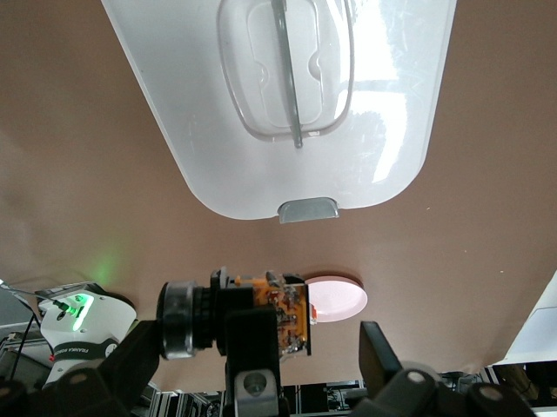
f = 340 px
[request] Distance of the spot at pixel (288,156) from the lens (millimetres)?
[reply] Around 312 mm.
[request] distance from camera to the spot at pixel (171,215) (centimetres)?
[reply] Roughly 58.4 cm.
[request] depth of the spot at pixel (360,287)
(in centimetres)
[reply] 73.5 cm or so.
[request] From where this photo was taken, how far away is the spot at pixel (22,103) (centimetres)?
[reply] Looks like 43.5 cm.
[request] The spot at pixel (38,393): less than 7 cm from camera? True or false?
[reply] false
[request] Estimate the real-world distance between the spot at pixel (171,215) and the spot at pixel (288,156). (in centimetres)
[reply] 34.0 cm or so.
